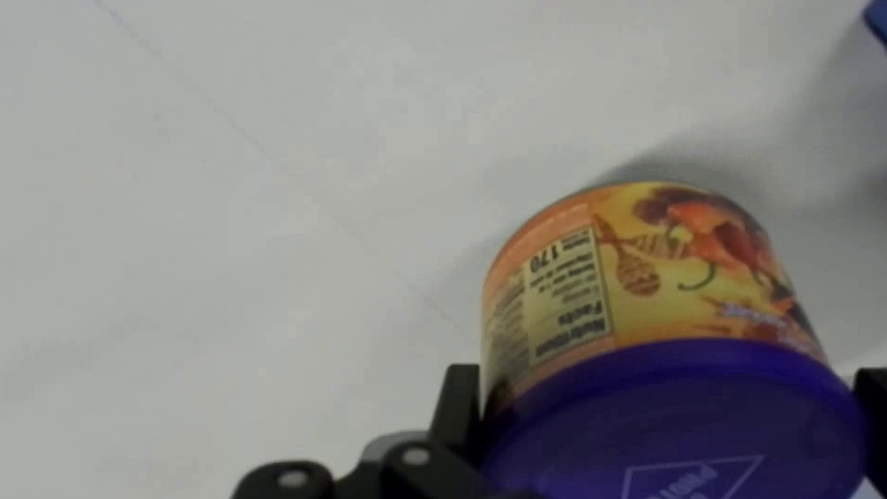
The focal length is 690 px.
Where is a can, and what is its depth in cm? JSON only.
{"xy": [674, 353], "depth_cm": 12.7}
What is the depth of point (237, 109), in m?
0.180
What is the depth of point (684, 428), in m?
0.135
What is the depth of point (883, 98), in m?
0.184
